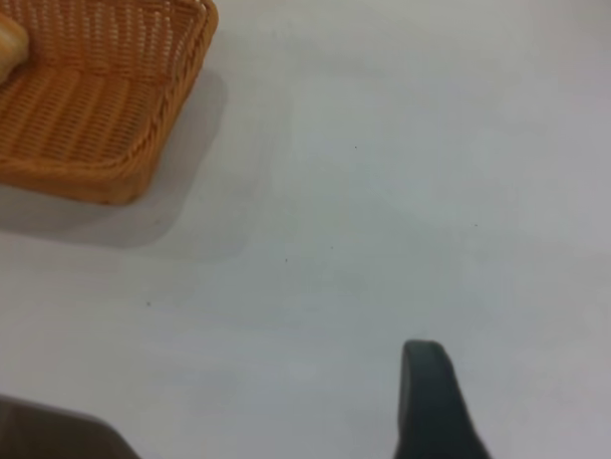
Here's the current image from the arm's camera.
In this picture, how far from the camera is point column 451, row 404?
9.9 cm

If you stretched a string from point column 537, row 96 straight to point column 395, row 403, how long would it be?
32.5 cm

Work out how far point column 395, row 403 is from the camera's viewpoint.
42.2 cm

